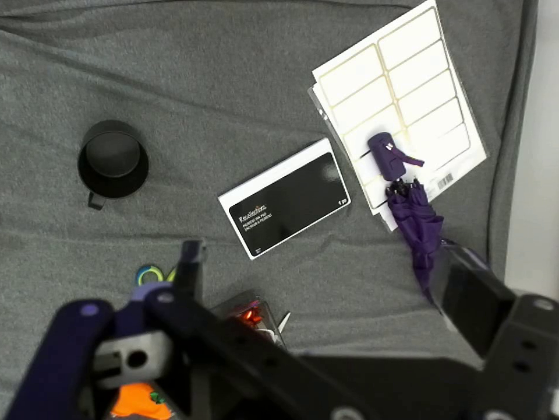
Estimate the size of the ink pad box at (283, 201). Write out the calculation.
Physical size ~ 19.4 cm
Opposite edges: (234, 229), (339, 170)
Apparent size = sqrt((339 - 234)**2 + (229 - 170)**2) = 120 px
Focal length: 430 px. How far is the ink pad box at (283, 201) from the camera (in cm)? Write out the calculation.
Depth = focal length * physical size / apparent size = 430 * 19.4 / 120 = 69.5 cm
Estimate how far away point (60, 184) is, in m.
0.58
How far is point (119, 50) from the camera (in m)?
0.55
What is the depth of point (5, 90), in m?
0.53
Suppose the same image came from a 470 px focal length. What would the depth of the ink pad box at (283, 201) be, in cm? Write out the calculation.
Depth = focal length * physical size / apparent size = 470 * 19.4 / 120 = 76.0 cm
